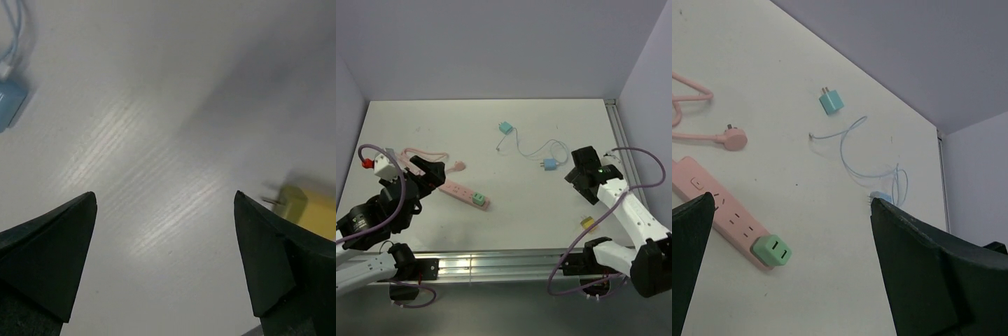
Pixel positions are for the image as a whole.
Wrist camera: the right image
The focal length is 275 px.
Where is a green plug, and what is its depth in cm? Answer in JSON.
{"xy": [772, 253], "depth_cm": 35.9}
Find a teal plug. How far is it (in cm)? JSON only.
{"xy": [831, 103], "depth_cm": 59.2}
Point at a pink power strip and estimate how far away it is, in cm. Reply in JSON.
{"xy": [720, 213], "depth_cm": 37.8}
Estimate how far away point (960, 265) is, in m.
0.065
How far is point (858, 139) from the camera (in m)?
0.648
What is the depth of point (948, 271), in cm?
7.0
